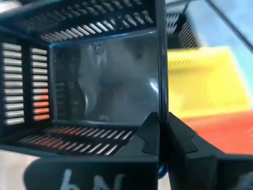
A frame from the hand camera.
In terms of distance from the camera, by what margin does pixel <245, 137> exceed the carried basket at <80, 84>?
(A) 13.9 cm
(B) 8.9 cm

B

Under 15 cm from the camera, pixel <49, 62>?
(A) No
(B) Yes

A

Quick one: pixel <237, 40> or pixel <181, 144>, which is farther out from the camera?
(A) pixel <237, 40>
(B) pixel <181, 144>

A

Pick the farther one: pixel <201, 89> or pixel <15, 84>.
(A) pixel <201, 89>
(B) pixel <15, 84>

A

